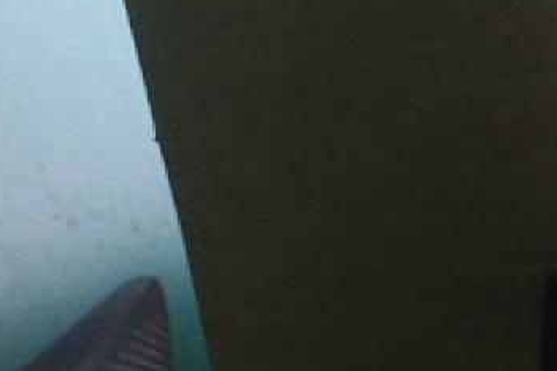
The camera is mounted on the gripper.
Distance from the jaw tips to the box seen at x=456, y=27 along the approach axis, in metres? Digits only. 0.015
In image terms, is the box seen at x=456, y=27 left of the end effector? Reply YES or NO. NO
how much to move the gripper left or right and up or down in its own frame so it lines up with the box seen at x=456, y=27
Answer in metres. right: 0.014 and up: 0.043
